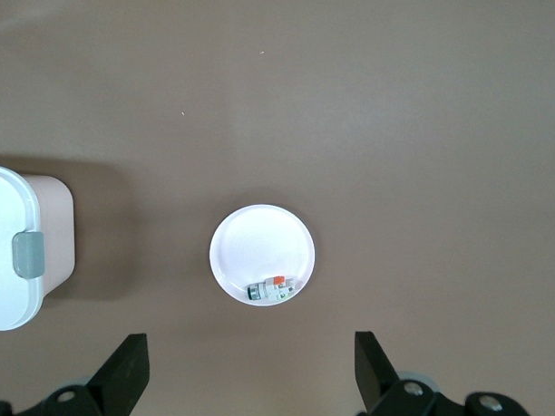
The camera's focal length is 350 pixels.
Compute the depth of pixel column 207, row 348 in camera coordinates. 66.0 cm
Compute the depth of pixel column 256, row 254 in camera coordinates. 62.4 cm
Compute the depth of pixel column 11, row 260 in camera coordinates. 47.8 cm
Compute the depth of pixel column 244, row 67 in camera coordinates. 58.4 cm
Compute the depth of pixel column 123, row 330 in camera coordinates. 65.8 cm
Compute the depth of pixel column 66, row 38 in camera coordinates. 58.2 cm
